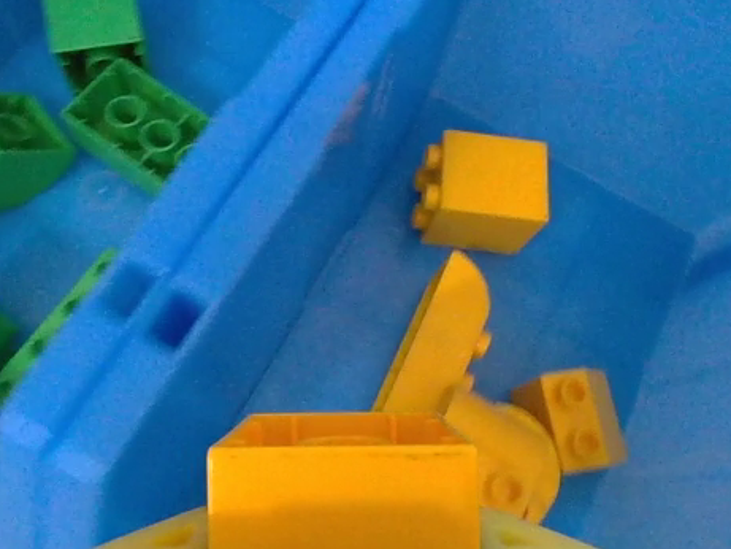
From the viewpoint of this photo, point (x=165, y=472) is fourteen centimetres away.
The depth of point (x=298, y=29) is fourteen centimetres.
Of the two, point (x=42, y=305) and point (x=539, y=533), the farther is point (x=42, y=305).
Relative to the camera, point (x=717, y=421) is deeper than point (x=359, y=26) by five centimetres.
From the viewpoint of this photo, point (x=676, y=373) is twenty-two centimetres away.
